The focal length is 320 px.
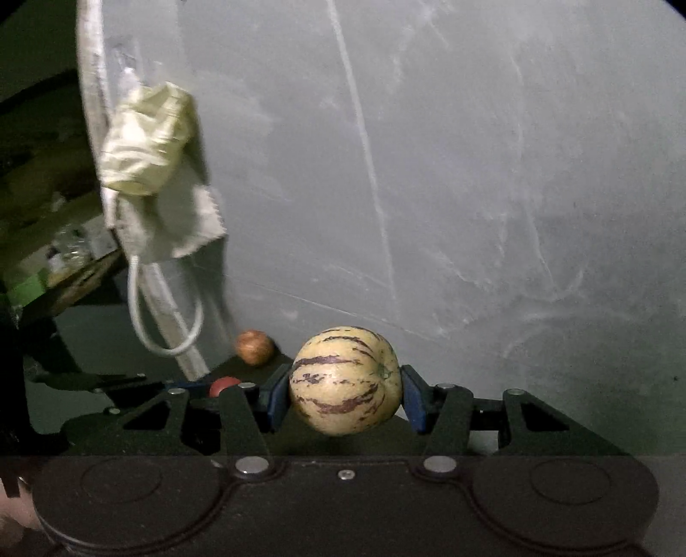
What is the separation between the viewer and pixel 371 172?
255 millimetres

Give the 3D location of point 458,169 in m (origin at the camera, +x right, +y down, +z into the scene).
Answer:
(0.077, -0.087, 0.201)

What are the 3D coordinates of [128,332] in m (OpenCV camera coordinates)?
(-0.795, 0.137, 0.970)

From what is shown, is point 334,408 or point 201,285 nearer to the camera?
point 334,408

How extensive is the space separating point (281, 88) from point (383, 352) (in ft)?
0.938

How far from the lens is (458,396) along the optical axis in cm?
9.0

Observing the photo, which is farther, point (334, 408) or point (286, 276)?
point (286, 276)

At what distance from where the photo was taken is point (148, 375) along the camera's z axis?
1.042 meters

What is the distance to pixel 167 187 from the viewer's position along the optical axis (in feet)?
1.562

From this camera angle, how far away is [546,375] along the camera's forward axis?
0.728 ft

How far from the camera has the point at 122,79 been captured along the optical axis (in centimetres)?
47.2

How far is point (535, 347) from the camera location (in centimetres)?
21.9

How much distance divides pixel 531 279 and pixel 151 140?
20.75 inches

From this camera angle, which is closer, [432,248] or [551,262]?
[551,262]

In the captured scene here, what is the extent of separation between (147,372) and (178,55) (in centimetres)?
108.2

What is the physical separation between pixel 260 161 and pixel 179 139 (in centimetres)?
18.1

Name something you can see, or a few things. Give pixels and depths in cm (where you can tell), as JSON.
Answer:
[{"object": "red fruit", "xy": [223, 386]}, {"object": "round pale-yellow striped melon", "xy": [345, 381], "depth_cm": 11.2}]

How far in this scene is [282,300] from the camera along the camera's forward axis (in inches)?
18.85
